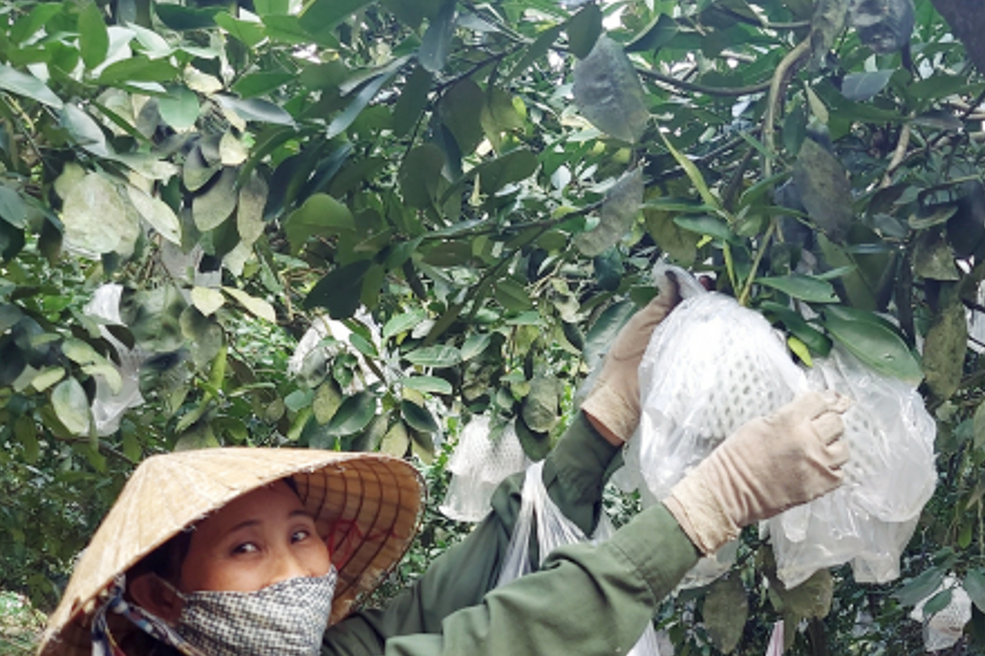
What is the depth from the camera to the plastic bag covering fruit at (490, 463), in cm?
220.5
